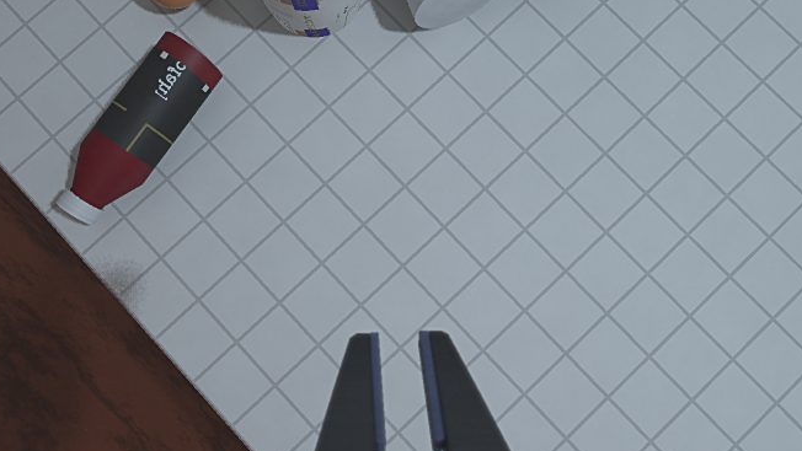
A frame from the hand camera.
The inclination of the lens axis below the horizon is 81°.
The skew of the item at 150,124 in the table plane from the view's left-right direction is 56°.
